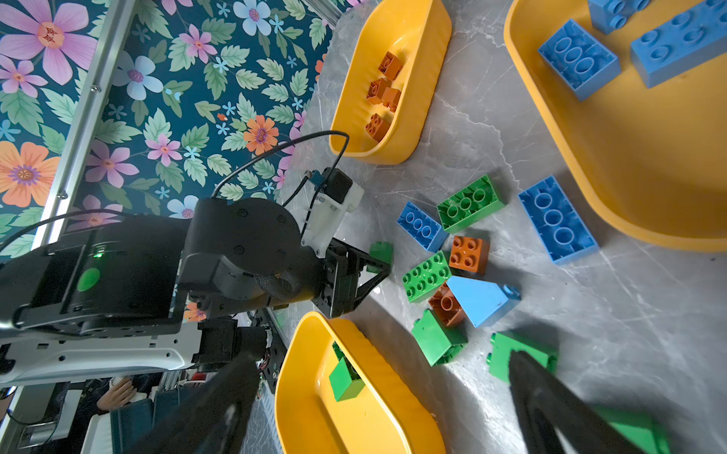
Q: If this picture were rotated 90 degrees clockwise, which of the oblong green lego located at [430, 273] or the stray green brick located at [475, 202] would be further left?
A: The oblong green lego.
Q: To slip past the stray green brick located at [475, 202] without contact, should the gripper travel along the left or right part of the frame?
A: Left.
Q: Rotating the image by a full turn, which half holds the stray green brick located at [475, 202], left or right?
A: Right.
